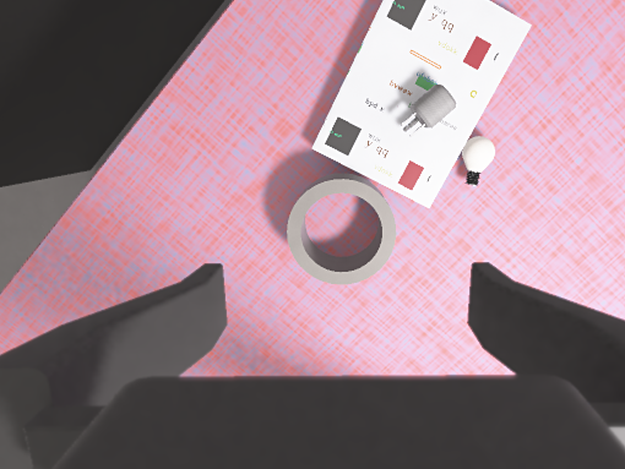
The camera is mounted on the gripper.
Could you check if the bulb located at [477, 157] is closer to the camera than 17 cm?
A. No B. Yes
A
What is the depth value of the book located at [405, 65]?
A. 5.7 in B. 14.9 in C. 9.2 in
B
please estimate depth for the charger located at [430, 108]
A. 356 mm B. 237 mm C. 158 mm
A
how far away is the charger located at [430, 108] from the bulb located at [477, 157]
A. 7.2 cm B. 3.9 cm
A
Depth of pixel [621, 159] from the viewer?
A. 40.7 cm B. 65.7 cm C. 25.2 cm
A
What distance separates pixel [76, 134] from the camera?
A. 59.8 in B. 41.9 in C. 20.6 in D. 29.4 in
B
